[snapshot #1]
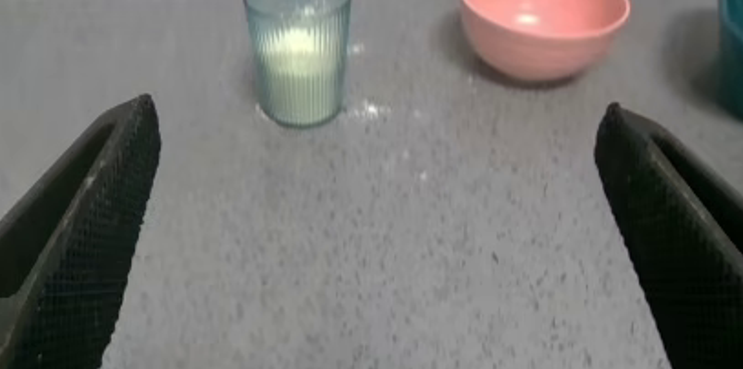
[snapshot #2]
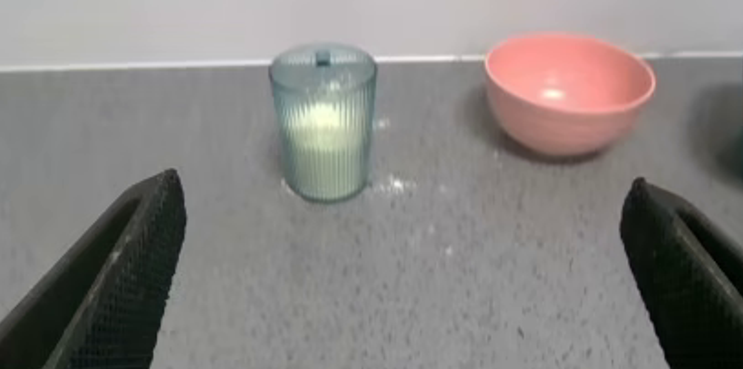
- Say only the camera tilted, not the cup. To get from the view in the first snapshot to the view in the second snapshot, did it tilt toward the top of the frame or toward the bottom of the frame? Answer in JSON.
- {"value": "toward the top of the frame"}
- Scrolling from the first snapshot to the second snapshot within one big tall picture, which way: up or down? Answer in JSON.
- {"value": "up"}
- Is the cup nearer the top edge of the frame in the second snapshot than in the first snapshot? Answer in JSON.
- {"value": "no"}
